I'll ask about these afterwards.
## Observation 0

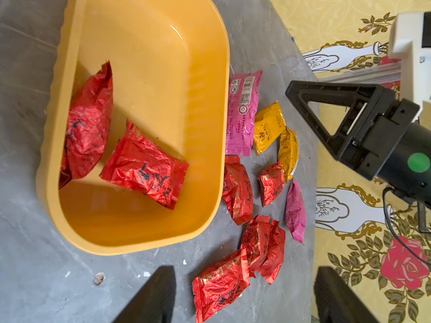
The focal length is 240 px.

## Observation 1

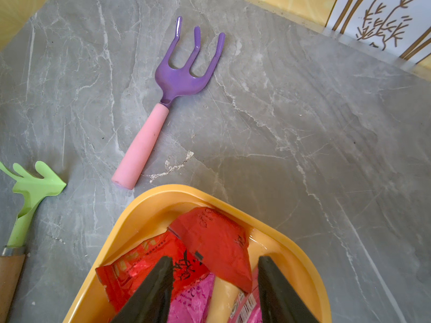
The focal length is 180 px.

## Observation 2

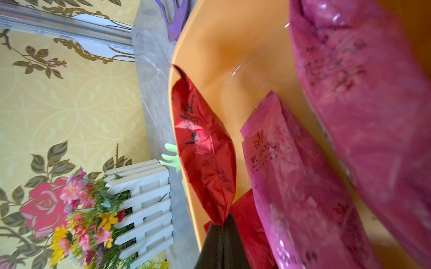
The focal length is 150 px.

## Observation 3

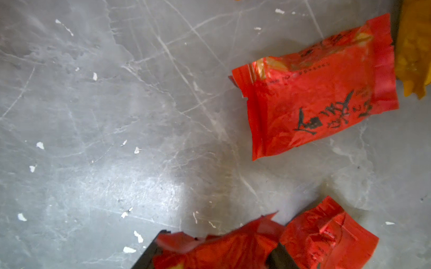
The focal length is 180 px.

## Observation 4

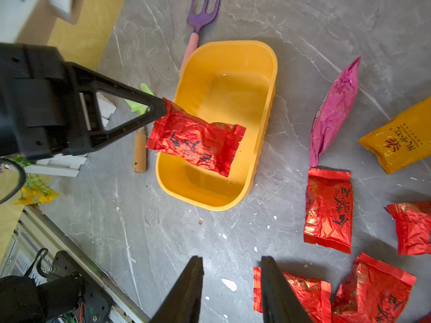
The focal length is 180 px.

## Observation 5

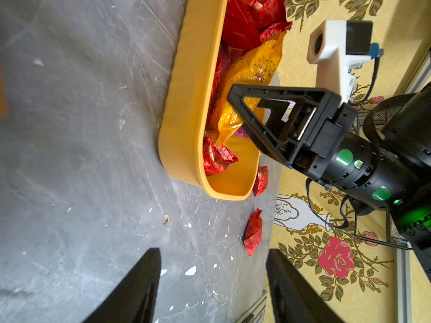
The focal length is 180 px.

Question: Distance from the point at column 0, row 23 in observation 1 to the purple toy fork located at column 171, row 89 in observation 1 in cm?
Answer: ~37 cm.

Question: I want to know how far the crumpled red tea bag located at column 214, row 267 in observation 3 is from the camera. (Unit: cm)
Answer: ~7 cm.

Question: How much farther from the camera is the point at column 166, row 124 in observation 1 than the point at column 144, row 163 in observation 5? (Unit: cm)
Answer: 5 cm.

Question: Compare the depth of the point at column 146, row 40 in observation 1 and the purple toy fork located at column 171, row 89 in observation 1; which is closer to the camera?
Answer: The purple toy fork located at column 171, row 89 in observation 1.

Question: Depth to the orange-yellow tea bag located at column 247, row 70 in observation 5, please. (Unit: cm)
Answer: ~17 cm.

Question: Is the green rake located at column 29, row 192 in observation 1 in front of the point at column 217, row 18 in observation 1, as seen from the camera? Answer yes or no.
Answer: Yes.

